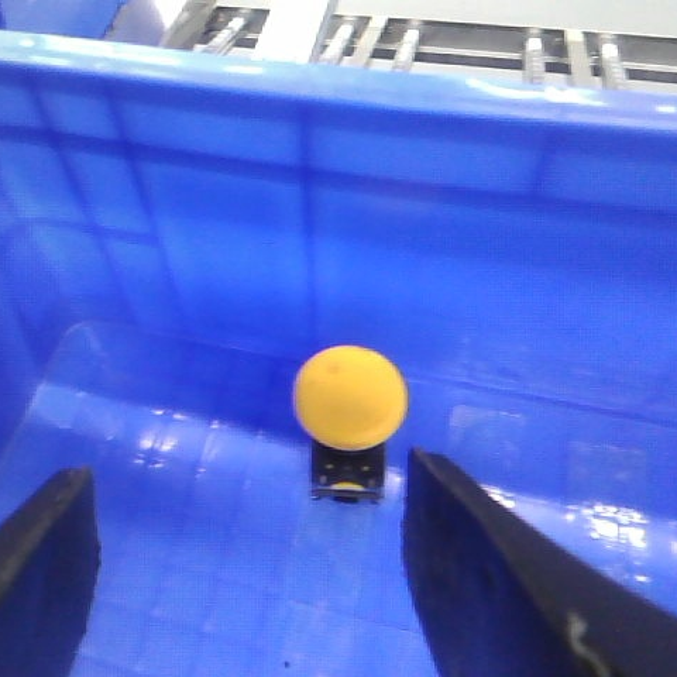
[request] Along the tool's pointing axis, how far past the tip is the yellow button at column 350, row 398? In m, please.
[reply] 0.116 meters
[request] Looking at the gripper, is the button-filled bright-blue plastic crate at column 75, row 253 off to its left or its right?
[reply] left
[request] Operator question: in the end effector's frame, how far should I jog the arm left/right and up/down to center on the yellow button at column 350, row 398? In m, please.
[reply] 0.035 meters right, 0.037 meters down
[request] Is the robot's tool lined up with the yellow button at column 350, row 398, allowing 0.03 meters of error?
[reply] no
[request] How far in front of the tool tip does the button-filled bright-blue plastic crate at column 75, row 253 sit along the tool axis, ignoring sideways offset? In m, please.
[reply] 0.201 meters
